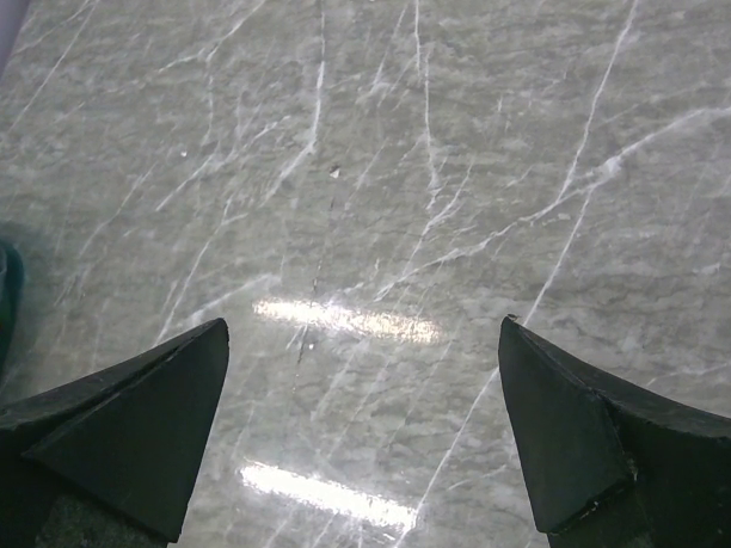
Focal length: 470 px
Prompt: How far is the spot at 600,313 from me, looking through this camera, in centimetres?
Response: 33.9 cm

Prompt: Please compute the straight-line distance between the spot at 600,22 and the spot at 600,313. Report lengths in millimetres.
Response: 255 mm

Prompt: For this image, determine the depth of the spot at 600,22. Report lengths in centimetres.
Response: 39.6 cm

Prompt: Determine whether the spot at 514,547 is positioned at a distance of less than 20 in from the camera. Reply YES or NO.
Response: YES

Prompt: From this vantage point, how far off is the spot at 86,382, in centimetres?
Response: 9.6 cm

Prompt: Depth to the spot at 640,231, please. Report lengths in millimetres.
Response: 345 mm

